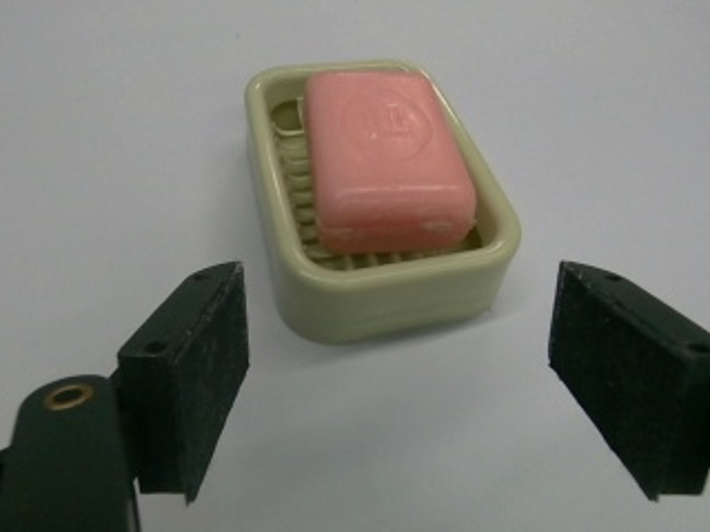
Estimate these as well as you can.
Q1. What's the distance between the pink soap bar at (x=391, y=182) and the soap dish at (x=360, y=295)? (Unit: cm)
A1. My estimate is 3.8cm.

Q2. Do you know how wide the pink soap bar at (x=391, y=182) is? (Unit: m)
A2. Around 0.051m, I'd say.

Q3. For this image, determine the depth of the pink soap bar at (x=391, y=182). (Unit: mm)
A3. Around 157mm.

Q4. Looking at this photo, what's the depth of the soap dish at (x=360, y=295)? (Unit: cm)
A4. Maybe 14.9cm.

